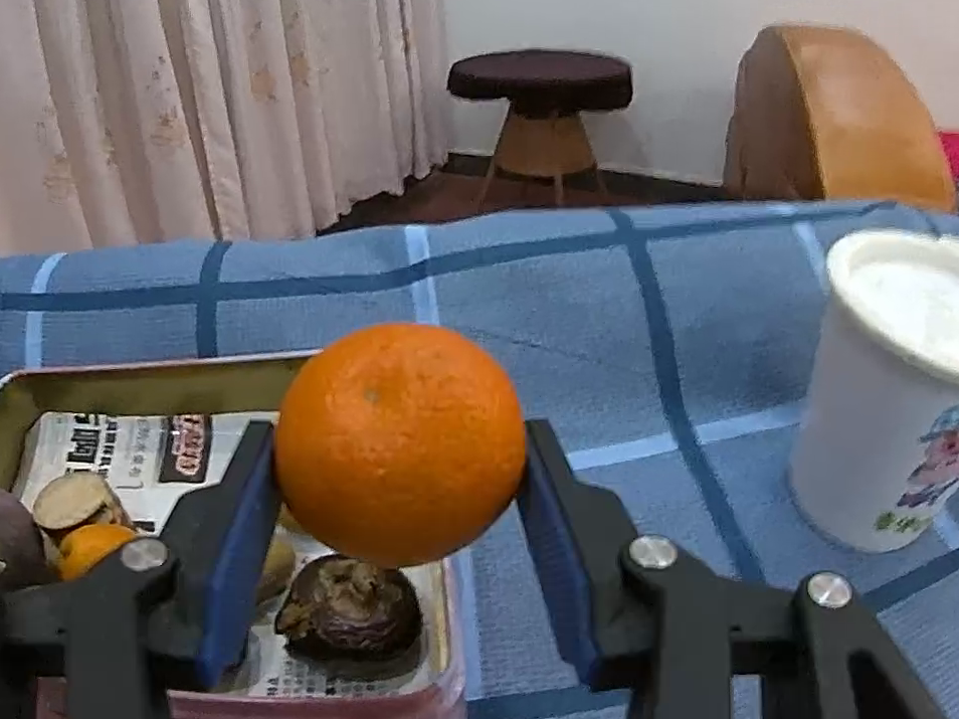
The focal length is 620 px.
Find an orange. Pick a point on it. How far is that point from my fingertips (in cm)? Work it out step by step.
Where the fingertips would meet: at (398, 451), depth ≈ 12.9 cm
Orange: at (398, 447), depth ≈ 9.6 cm
Forward = object depth - fingertip depth = 9.6 - 12.9 = -3.3 cm
Right of the fingertips ≈ 0.0 cm
Down from the fingertips ≈ -1.0 cm
Straight-line distance = sqrt(forward^2 + right^2 + down^2) = sqrt((-3.3)^2 + 0.0^2 + (-1.0)^2) = 3.4 cm
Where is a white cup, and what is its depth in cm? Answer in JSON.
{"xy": [878, 480], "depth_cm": 15.5}
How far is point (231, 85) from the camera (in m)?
1.470
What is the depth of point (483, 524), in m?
0.099
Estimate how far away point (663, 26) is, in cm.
201.1
